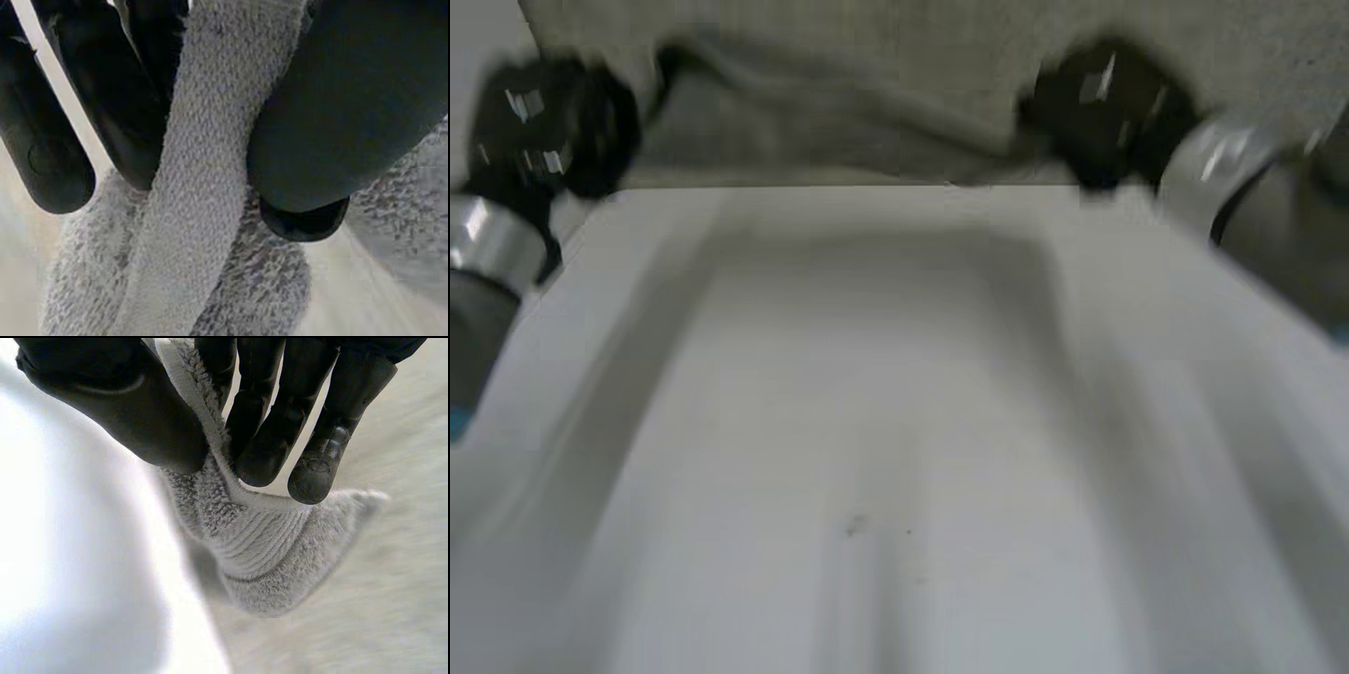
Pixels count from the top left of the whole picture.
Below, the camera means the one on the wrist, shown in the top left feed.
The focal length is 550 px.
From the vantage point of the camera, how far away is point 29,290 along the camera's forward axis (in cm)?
55.4

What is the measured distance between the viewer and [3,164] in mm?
587

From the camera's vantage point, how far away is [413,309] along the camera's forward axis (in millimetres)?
615

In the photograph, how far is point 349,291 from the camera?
1.998 ft
